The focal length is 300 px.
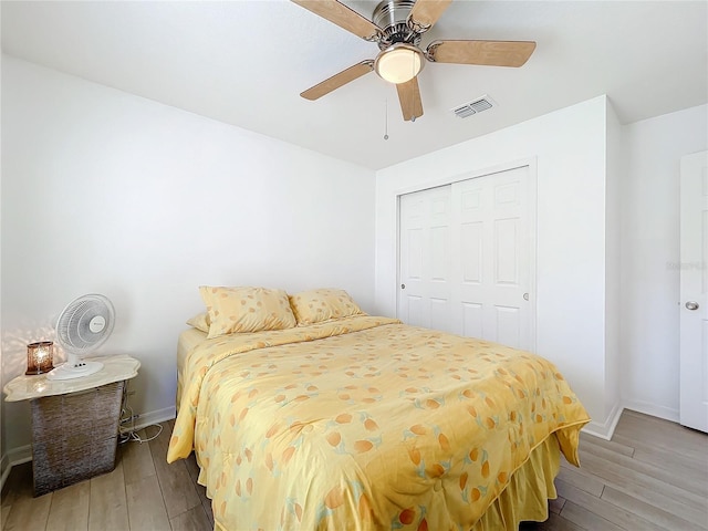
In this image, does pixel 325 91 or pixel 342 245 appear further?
pixel 342 245

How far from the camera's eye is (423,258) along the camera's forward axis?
138 inches

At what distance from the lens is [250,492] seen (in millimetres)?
992

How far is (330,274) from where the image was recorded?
3.43m

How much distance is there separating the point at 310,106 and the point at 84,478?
2800 millimetres

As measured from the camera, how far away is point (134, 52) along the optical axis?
1.79 meters

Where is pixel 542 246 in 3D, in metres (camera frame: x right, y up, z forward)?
(1.58, 0.16, 2.52)

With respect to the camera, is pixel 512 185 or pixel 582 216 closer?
pixel 582 216

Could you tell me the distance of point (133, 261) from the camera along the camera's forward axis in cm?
223

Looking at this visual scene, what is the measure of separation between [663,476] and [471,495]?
1645mm

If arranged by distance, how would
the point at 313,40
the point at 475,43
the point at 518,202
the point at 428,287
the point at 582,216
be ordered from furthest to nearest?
the point at 428,287 > the point at 518,202 > the point at 582,216 > the point at 313,40 > the point at 475,43

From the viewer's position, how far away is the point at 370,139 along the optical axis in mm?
3000

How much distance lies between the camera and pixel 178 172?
2422mm

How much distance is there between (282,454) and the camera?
89 centimetres

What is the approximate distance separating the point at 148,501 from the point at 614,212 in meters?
3.66

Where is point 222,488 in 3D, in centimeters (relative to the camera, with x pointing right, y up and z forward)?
(-51, -86, 116)

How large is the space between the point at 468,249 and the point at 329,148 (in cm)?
181

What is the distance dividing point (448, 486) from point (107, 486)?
186cm

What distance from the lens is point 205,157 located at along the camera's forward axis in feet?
8.37

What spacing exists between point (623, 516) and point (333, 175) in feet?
11.1

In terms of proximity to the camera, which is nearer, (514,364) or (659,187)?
(514,364)

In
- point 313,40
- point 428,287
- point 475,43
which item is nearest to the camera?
point 475,43

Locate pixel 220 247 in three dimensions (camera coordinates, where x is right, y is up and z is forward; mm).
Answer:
(-1172, 160, 2637)
